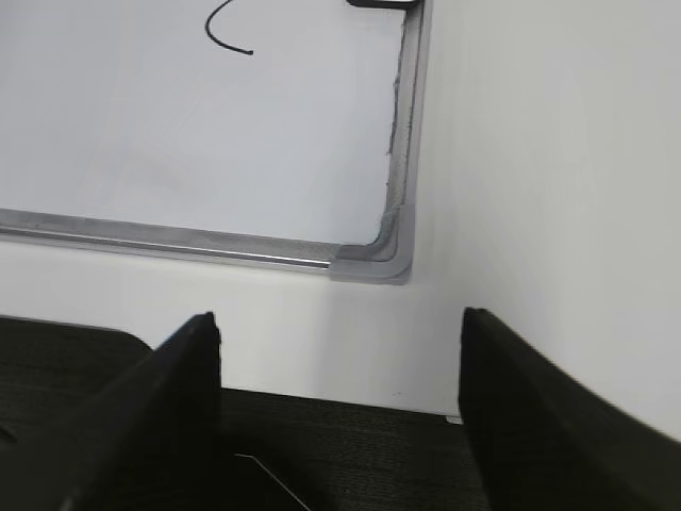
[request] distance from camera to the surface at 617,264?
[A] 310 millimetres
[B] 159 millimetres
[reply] [A] 310 millimetres
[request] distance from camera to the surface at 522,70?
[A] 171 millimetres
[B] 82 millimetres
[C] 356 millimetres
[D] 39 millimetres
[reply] [C] 356 millimetres
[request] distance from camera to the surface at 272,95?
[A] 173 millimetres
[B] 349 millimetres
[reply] [B] 349 millimetres
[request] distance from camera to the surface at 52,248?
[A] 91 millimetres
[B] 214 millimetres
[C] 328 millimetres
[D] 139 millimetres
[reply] [C] 328 millimetres
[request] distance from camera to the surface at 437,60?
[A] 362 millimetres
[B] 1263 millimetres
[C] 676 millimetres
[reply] [A] 362 millimetres
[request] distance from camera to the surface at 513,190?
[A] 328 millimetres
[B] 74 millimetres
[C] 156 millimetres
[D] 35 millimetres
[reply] [A] 328 millimetres
